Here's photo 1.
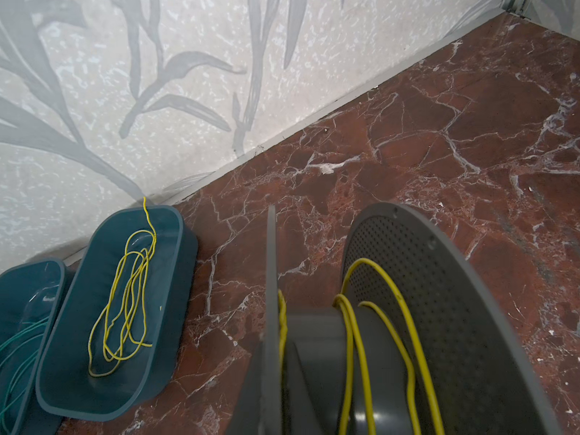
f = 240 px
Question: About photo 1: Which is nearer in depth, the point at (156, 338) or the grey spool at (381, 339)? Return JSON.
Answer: {"result": "grey spool at (381, 339)"}

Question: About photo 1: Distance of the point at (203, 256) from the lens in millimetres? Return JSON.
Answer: {"result_mm": 380}

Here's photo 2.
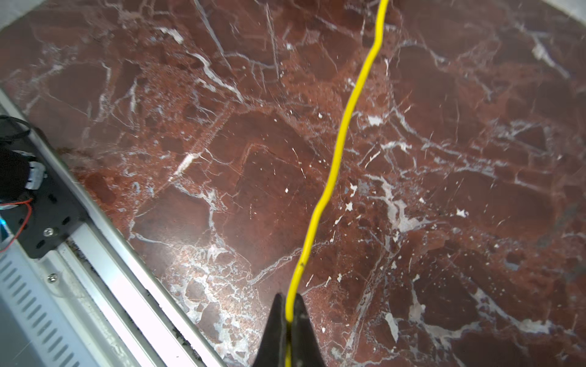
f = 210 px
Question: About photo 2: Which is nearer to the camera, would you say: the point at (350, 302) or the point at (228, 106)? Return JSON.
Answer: {"result": "point at (350, 302)"}

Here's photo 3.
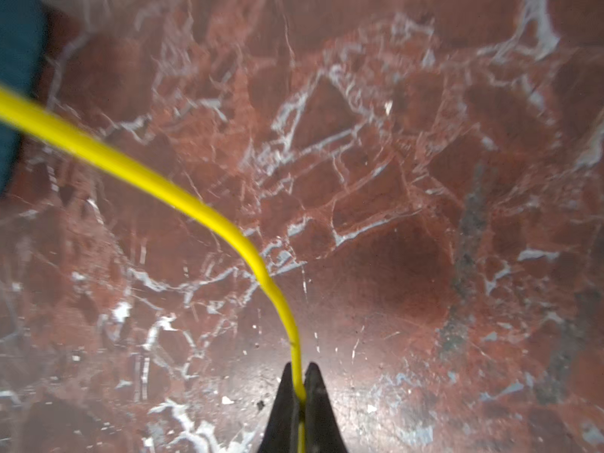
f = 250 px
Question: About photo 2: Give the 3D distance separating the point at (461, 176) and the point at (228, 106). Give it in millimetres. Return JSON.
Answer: {"result_mm": 333}

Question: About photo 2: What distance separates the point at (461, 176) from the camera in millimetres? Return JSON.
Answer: {"result_mm": 275}

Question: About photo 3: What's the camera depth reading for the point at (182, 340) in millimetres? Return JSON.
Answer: {"result_mm": 193}

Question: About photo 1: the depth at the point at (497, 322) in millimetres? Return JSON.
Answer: {"result_mm": 74}

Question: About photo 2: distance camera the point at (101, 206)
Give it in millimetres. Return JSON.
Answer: {"result_mm": 267}

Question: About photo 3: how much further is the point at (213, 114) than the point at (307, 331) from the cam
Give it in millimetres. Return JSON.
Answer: {"result_mm": 31}

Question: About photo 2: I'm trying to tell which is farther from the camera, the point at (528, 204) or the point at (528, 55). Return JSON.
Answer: {"result": "point at (528, 55)"}

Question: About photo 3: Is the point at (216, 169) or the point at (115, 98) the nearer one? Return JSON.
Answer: {"result": "point at (216, 169)"}

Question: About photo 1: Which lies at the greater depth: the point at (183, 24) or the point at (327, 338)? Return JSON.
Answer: {"result": "point at (183, 24)"}

